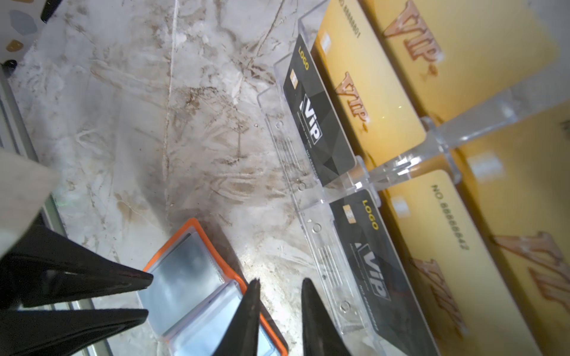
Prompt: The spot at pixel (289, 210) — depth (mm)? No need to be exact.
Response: about 186mm

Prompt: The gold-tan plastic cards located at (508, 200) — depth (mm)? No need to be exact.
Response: about 71mm

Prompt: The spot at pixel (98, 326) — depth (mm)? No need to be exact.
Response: about 123mm

